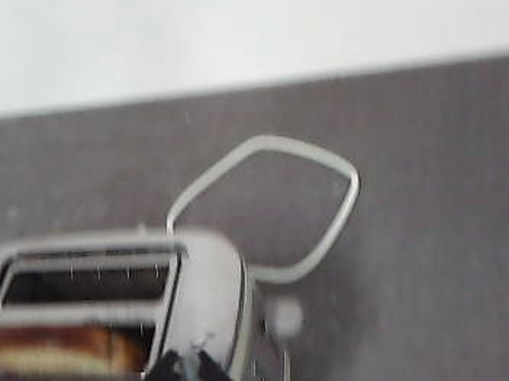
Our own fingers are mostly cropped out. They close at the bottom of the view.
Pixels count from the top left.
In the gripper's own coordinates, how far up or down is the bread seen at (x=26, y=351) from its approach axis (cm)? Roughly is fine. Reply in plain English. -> The TCP, moving up or down in the tool frame to center on the bread seen at (x=26, y=351), needs to go 18 cm down.
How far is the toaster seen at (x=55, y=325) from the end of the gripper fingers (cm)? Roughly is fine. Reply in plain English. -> The separation between the fingertips and the toaster seen at (x=55, y=325) measures 36 cm.
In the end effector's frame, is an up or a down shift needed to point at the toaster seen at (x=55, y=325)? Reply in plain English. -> In the end effector's frame, the vertical direction toward the toaster seen at (x=55, y=325) is down.
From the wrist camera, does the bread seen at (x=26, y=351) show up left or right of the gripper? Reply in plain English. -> Relative to the gripper, the bread seen at (x=26, y=351) is on the left.
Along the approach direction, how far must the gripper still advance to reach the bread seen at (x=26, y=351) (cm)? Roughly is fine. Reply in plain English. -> The forward offset of the bread seen at (x=26, y=351) from the gripper's fingertips along the tool axis is 30 cm.
